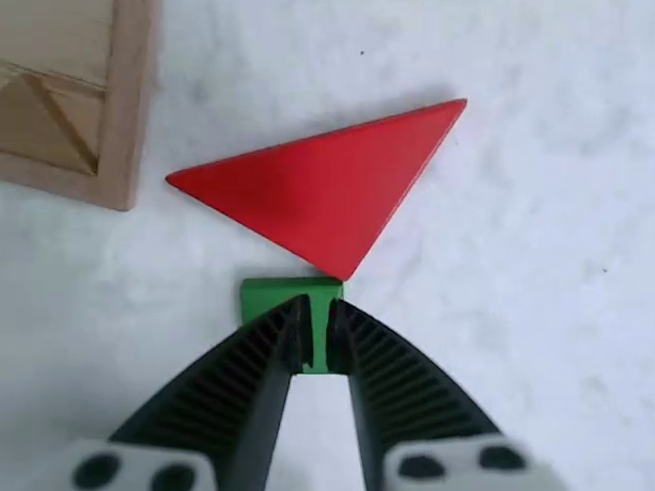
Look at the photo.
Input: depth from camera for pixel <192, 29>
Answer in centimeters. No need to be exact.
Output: 14 centimeters.
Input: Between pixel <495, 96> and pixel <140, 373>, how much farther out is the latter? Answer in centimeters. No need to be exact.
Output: 4 centimeters.
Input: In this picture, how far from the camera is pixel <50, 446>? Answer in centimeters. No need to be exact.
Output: 20 centimeters.
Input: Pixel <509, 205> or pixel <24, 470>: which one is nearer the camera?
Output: Pixel <509, 205>.
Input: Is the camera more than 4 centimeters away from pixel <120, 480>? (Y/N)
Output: Y.
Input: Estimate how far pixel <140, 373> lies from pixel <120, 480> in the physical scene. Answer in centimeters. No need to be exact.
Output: 12 centimeters.
